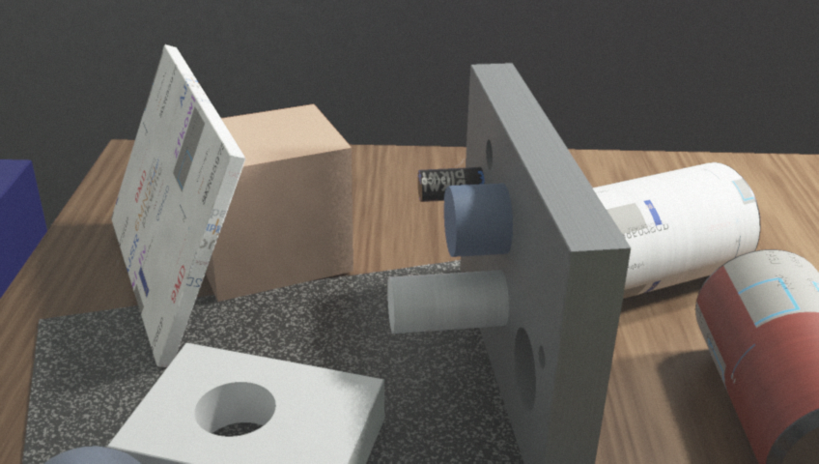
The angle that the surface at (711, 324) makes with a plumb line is 6°.
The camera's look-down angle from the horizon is 31°.
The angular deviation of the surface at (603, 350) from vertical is 0°.
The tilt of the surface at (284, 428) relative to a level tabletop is 0°.
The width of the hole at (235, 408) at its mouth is 37 mm.
